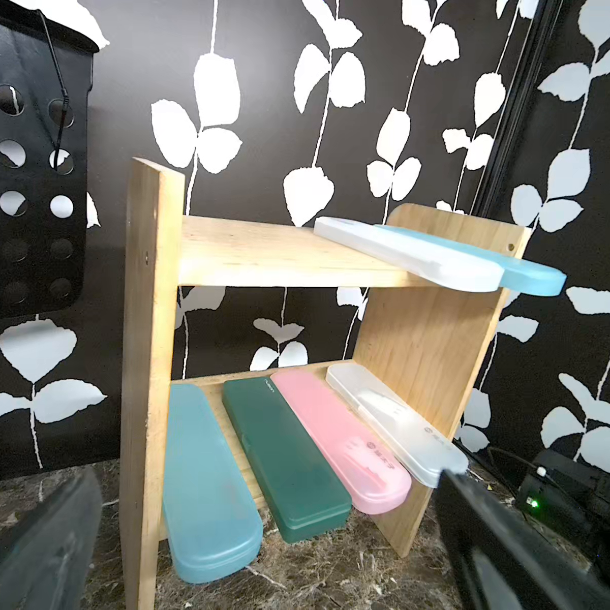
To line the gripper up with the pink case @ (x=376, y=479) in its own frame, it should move 107mm right and 225mm down.
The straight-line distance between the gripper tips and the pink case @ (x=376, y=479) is 301mm.
